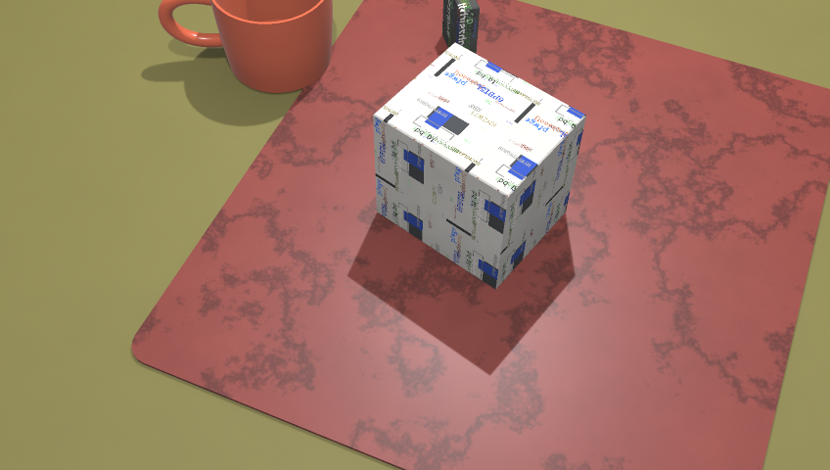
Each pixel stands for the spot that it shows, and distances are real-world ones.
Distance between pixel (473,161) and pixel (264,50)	19.7 cm
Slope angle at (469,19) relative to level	90°
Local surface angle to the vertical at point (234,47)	4°
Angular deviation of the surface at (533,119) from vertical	90°
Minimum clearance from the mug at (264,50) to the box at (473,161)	10.6 cm
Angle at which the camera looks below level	54°
